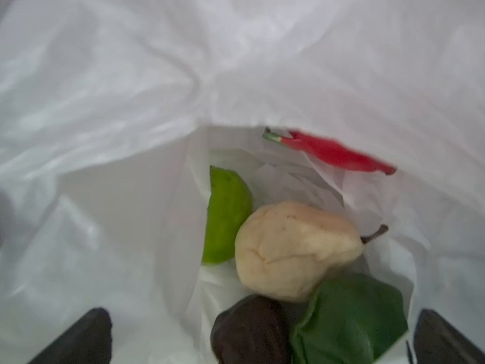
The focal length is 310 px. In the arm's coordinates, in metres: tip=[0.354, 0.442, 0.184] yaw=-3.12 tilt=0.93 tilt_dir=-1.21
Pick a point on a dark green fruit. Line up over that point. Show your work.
Dark green fruit: at (346, 337)
Where the gripper would land: (333, 307)
Offset right in the picture ~ 0.007 m
Offset up in the picture ~ -0.015 m
Picture right, in the arm's axes = (cos(yaw), sin(yaw)) = (cos(-3.12), sin(-3.12)) = (-1.000, -0.022)
Picture up, in the arm's axes = (-sin(yaw), cos(yaw)) = (0.022, -1.000)
Move = offset right * picture right + offset up * picture up = 0.007 * (-1.000, -0.022) + (-0.015) * (0.022, -1.000) = (-0.007, 0.015) m
New position = tip + move = (0.354, 0.442) + (-0.007, 0.015) = (0.347, 0.457) m
Length of the move = sqrt((-0.007)**2 + 0.015**2) = 0.017 m
Already lined up (within 0.02 m)? 0.017 < 0.02, so yes
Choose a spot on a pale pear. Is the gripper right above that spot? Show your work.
Pale pear: at (296, 249)
Where the gripper would land: (333, 307)
Offset right in the picture ~ -0.020 m
Offset up in the picture ~ 0.031 m
Picture right, in the arm's axes = (cos(yaw), sin(yaw)) = (cos(-3.12), sin(-3.12)) = (-1.000, -0.022)
Picture up, in the arm's axes = (-sin(yaw), cos(yaw)) = (0.022, -1.000)
Move = offset right * picture right + offset up * picture up = -0.020 * (-1.000, -0.022) + 0.031 * (0.022, -1.000) = (0.021, -0.031) m
New position = tip + move = (0.354, 0.442) + (0.021, -0.031) = (0.375, 0.411) m
Length of the move = sqrt(0.021**2 + (-0.031)**2) = 0.037 m
Lined up (within 0.02 m)? 0.037 >= 0.02, so no
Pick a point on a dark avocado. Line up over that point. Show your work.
Dark avocado: at (251, 344)
Where the gripper would land: (333, 307)
Offset right in the picture ~ -0.054 m
Offset up in the picture ~ -0.022 m
Picture right, in the arm's axes = (cos(yaw), sin(yaw)) = (cos(-3.12), sin(-3.12)) = (-1.000, -0.022)
Picture up, in the arm's axes = (-sin(yaw), cos(yaw)) = (0.022, -1.000)
Move = offset right * picture right + offset up * picture up = -0.054 * (-1.000, -0.022) + (-0.022) * (0.022, -1.000) = (0.054, 0.023) m
New position = tip + move = (0.354, 0.442) + (0.054, 0.023) = (0.408, 0.465) m
Length of the move = sqrt(0.054**2 + 0.023**2) = 0.059 m
Already lined up (within 0.02 m)? 0.059 >= 0.02, so no
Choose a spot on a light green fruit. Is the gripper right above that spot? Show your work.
Light green fruit: at (227, 218)
Where the gripper would land: (333, 307)
Offset right in the picture ~ -0.079 m
Offset up in the picture ~ 0.057 m
Picture right, in the arm's axes = (cos(yaw), sin(yaw)) = (cos(-3.12), sin(-3.12)) = (-1.000, -0.022)
Picture up, in the arm's axes = (-sin(yaw), cos(yaw)) = (0.022, -1.000)
Move = offset right * picture right + offset up * picture up = -0.079 * (-1.000, -0.022) + 0.057 * (0.022, -1.000) = (0.080, -0.055) m
New position = tip + move = (0.354, 0.442) + (0.080, -0.055) = (0.434, 0.387) m
Length of the move = sqrt(0.080**2 + (-0.055)**2) = 0.097 m
Lined up (within 0.02 m)? 0.097 >= 0.02, so no
